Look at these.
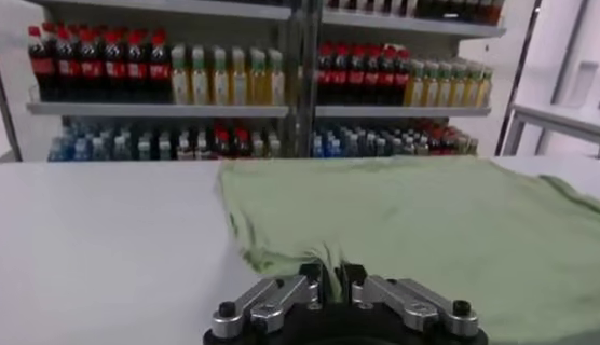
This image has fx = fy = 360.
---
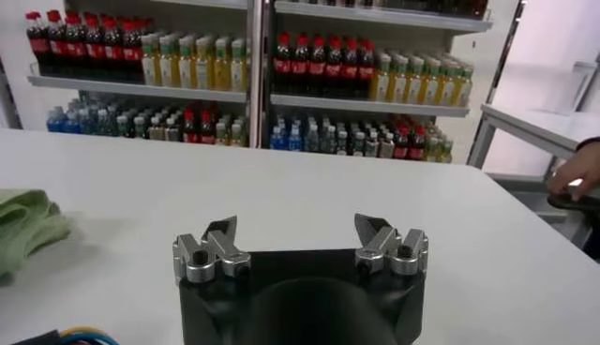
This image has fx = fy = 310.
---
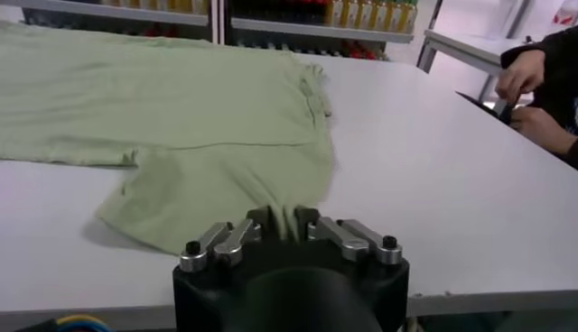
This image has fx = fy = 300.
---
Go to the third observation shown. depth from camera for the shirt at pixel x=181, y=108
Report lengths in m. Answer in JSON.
{"value_m": 0.37}
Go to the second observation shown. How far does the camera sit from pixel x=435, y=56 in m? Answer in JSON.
{"value_m": 1.42}
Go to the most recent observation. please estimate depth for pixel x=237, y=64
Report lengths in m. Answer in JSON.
{"value_m": 0.52}
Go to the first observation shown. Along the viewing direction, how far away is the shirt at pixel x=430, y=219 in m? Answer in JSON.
{"value_m": 0.47}
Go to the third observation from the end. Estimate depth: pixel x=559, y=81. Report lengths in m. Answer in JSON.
{"value_m": 2.44}
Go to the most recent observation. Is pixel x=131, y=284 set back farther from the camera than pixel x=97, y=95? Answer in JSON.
{"value": false}
